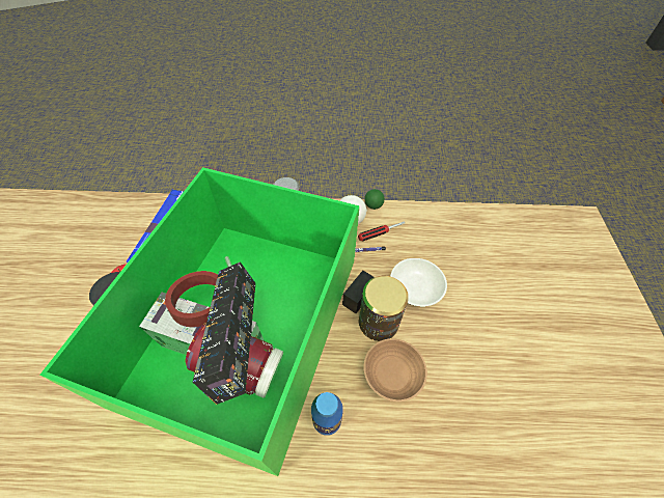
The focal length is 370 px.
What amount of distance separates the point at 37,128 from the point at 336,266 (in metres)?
2.292

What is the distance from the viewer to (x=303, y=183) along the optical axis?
1807 mm

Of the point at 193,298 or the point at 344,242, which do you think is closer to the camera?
the point at 344,242

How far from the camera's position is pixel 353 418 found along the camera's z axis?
595 mm

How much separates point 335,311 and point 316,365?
0.342 ft

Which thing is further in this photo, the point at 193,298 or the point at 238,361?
the point at 193,298

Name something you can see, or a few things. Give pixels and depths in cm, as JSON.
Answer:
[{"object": "bottle", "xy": [327, 413], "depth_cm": 50.7}, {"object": "block", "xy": [356, 292], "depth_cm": 68.1}, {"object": "box", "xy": [227, 336], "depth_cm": 45.3}, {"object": "bowl", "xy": [421, 281], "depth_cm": 74.1}]

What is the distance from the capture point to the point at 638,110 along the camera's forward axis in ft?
7.183

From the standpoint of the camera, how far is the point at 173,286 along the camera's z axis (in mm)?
594

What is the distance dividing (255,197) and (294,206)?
3.03 inches

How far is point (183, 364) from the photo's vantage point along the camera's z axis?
0.640m

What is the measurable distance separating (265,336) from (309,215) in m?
0.234

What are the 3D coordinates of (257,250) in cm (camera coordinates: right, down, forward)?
(-15.6, 0.3, 78.4)

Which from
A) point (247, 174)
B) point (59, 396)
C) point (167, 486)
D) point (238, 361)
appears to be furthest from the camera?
point (247, 174)

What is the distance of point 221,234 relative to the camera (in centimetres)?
80.8

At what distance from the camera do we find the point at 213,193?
0.731 metres

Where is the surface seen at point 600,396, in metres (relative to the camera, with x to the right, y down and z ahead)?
(0.443, 0.244, 0.618)

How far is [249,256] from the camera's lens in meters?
0.775
